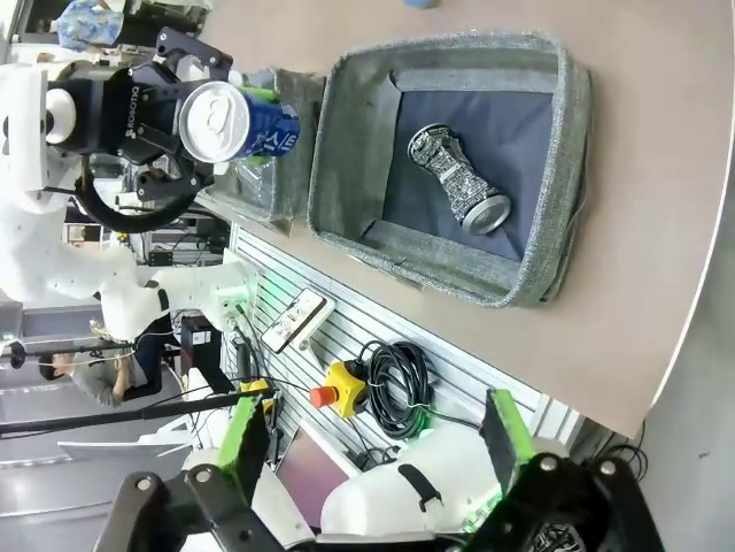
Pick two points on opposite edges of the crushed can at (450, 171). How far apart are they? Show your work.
Physical span ≈ 12.0 cm
Edge pixels: (417, 133), (497, 227)
Span in pixels = √((497 − 417)² + (227 − 133)²) = 123 px
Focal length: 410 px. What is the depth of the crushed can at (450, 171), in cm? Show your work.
Depth = focal length × physical span ÷ span in pixels = 410 × 12.0 ÷ 123 = 40.0 cm
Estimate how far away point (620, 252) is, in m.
0.301
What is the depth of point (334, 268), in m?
0.591
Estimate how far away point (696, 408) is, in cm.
84.0
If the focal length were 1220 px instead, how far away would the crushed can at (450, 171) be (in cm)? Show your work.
Depth = focal length × physical span ÷ span in pixels = 1220 × 12.0 ÷ 123 = 119.0 cm
